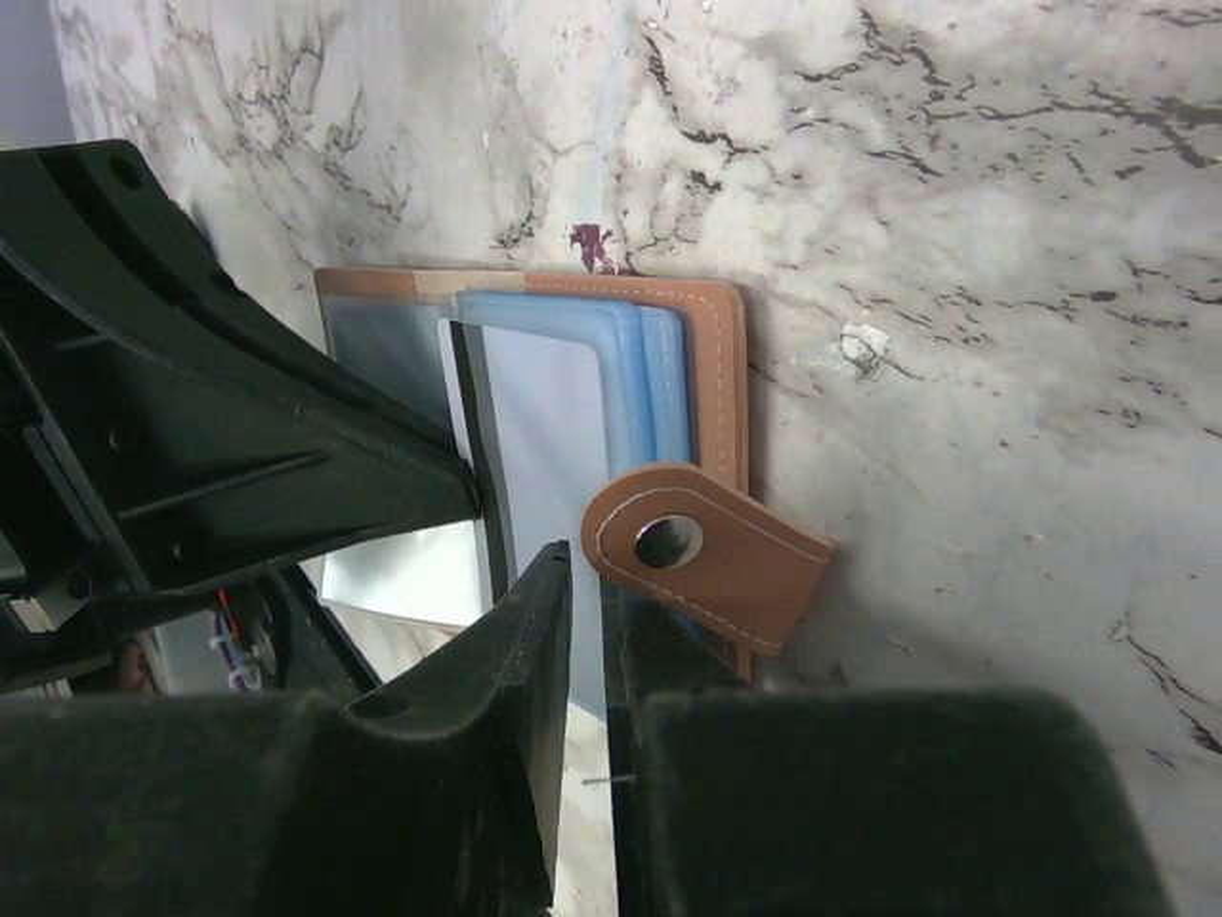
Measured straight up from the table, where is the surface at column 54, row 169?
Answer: 7.2 centimetres.
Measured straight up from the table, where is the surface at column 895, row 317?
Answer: 0.0 centimetres.
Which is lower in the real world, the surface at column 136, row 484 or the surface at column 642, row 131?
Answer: The surface at column 642, row 131.
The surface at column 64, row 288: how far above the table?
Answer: 7.9 centimetres.
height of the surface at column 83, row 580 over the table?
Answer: 8.8 centimetres.
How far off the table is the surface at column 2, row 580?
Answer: 10.2 centimetres.
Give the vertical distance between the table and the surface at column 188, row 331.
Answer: 6.0 centimetres.
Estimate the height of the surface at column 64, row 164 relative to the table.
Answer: 7.0 centimetres.
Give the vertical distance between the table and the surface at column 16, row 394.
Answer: 9.0 centimetres.
